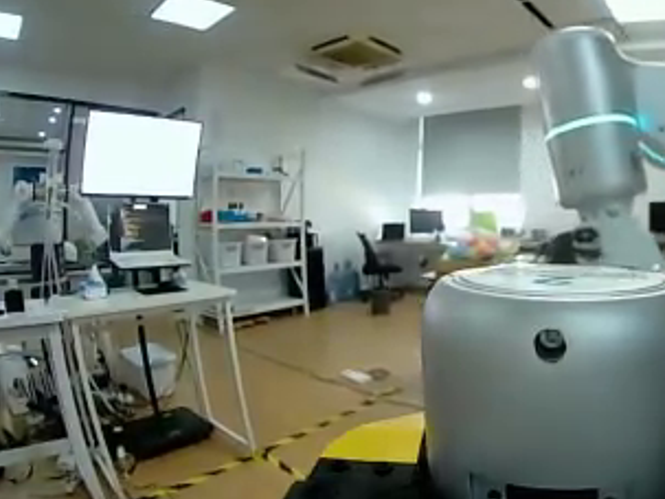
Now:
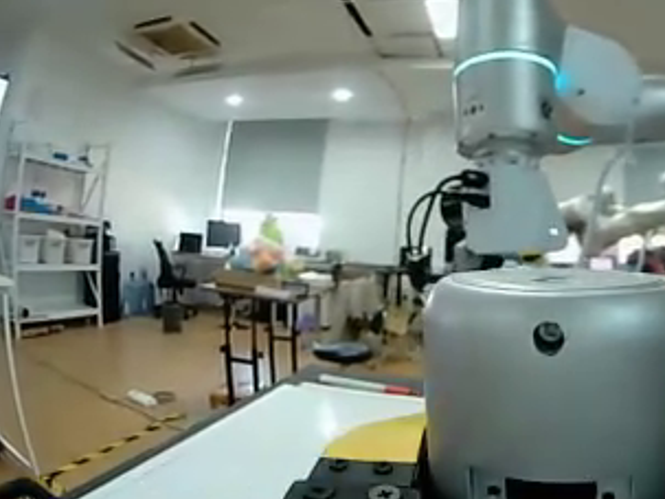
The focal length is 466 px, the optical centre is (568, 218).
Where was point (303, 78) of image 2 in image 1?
[490, 71]
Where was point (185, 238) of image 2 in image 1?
[388, 228]
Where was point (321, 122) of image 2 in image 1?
[514, 108]
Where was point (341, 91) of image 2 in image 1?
[529, 79]
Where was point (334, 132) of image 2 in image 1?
[528, 117]
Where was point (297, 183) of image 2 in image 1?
[497, 167]
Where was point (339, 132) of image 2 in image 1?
[532, 117]
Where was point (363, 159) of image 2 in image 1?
hidden
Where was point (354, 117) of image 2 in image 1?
[546, 102]
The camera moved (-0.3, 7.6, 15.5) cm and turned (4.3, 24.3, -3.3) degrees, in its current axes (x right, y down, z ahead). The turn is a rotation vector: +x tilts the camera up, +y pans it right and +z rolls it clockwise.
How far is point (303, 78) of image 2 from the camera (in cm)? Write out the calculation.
In image 1: (490, 71)
Lens distortion: too large to triangulate
Depth by eye ≈ 381.7 cm
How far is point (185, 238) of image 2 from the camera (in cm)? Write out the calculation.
In image 1: (388, 228)
Lens distortion: too large to triangulate
Depth by eye ≈ 428.5 cm
